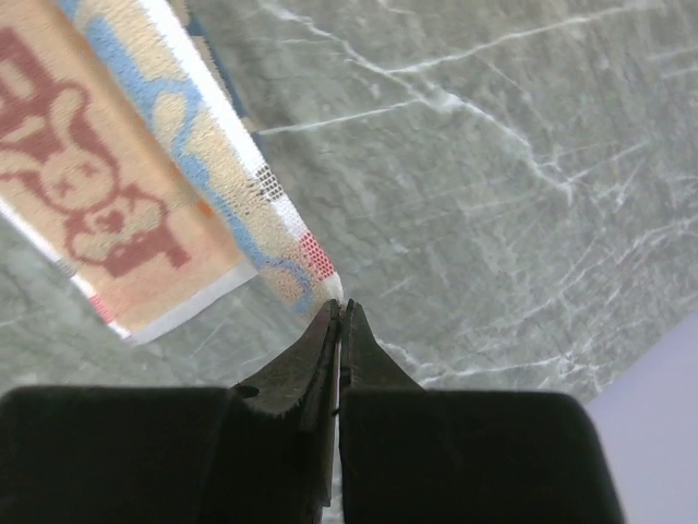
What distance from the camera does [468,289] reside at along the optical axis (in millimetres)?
342

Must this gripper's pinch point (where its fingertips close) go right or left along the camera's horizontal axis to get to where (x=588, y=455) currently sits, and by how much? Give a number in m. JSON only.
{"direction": "right", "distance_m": 0.022}

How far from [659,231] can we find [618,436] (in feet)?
0.71

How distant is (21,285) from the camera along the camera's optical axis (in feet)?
0.72

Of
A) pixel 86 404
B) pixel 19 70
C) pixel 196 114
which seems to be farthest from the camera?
pixel 19 70

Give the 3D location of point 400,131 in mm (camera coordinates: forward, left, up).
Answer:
(277, -28, 83)

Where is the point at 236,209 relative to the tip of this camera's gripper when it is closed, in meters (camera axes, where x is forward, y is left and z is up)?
(0.015, 0.041, 0.038)

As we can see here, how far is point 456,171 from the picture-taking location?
0.30 m

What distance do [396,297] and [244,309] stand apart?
110mm

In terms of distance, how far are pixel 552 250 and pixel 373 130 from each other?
0.653ft

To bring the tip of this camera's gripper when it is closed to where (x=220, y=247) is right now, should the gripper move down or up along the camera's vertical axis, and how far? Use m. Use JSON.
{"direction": "up", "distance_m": 0.026}

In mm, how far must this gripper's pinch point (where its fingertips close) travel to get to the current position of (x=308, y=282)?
22

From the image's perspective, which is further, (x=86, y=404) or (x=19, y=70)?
(x=19, y=70)

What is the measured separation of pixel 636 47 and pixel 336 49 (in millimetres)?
254

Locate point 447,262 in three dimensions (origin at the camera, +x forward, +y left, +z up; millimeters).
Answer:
(325, -68, -2)

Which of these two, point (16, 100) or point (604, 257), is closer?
point (16, 100)

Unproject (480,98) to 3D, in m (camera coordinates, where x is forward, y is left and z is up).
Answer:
(0.293, -0.085, 0.111)

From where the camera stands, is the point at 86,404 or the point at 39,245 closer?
the point at 86,404

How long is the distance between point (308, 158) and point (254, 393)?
0.20 metres

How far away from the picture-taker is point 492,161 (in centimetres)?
31.3

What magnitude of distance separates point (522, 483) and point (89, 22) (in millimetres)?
204

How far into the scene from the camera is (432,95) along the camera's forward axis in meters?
0.28

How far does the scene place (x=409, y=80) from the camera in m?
0.27

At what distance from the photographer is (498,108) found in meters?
0.30

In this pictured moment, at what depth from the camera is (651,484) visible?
405 mm

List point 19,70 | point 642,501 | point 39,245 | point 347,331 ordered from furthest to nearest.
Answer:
point 642,501 → point 39,245 → point 19,70 → point 347,331

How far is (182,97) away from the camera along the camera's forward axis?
0.16 metres
